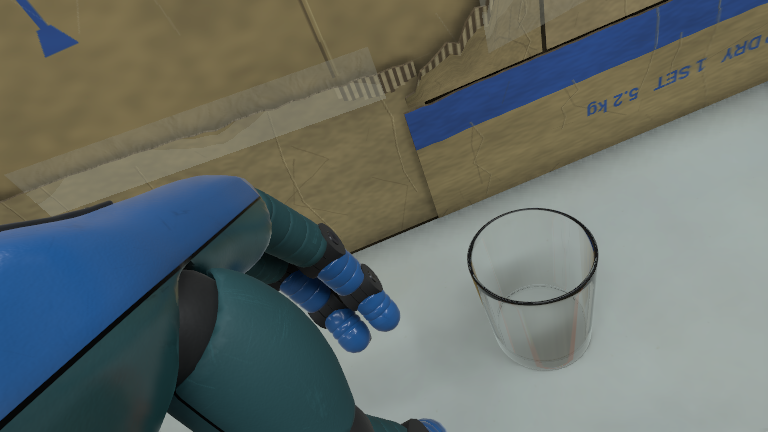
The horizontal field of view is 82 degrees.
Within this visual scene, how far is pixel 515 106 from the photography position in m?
0.401

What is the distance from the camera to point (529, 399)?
1.015ft

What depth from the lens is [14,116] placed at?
318mm

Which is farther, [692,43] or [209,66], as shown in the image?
[692,43]

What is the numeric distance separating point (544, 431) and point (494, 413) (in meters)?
0.034

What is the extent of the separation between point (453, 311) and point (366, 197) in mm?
136

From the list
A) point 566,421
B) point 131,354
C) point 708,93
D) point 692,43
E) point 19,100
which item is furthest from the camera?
point 708,93

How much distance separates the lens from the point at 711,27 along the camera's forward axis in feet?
1.306

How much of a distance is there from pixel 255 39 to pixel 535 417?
331 mm

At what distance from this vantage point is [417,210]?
0.457 m

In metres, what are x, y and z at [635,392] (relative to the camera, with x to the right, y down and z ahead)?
(0.165, 0.116, 0.292)

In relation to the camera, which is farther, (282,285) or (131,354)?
(282,285)

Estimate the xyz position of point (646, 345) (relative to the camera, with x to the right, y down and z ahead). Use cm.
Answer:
(18.3, 9.0, 31.0)

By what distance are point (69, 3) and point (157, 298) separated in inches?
12.24

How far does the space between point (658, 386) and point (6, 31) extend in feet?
1.579

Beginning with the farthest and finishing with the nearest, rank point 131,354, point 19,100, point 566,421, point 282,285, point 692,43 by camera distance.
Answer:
point 692,43 → point 19,100 → point 566,421 → point 282,285 → point 131,354

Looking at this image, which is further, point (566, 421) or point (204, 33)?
point (204, 33)

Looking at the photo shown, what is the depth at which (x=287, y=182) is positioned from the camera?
39.8cm

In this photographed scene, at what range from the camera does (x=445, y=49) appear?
0.349 metres

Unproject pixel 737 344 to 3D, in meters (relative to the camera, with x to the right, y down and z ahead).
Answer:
(0.233, 0.085, 0.293)

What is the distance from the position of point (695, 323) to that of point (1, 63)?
505 millimetres

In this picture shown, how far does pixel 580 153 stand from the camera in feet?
1.491

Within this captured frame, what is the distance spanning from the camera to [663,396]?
0.935ft
